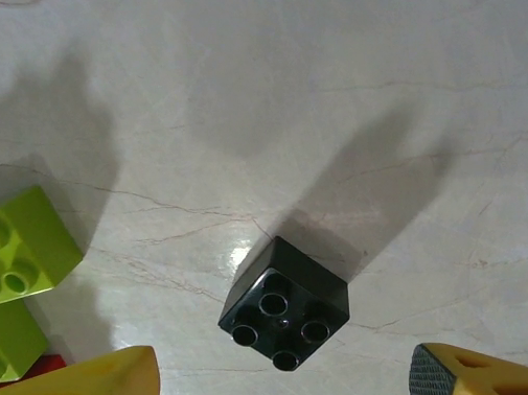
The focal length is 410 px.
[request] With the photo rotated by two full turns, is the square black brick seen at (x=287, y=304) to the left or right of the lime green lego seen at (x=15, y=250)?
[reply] right
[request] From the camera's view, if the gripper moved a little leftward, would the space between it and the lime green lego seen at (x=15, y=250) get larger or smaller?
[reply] smaller
